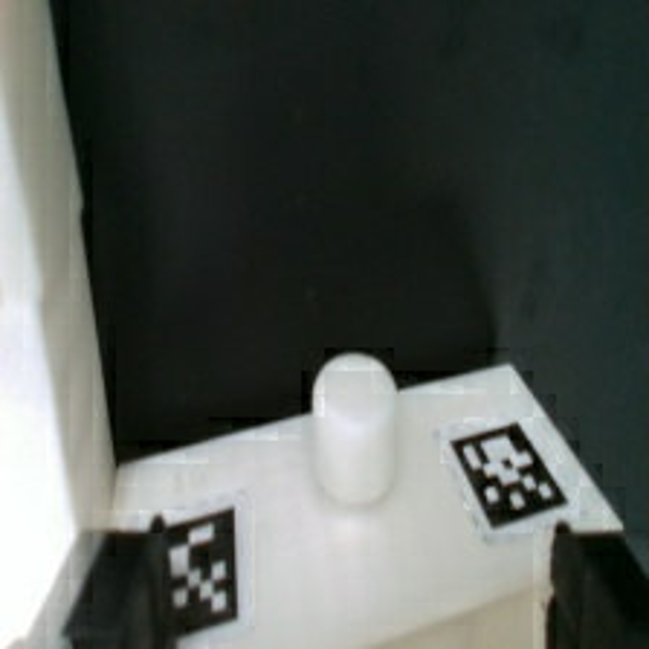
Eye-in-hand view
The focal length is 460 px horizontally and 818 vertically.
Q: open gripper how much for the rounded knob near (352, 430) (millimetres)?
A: approx. 17mm
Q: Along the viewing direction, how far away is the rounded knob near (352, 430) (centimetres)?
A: approx. 9.0cm
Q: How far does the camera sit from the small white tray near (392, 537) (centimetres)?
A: approx. 9.3cm
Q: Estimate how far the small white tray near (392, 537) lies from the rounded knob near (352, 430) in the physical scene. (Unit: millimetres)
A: approx. 15mm
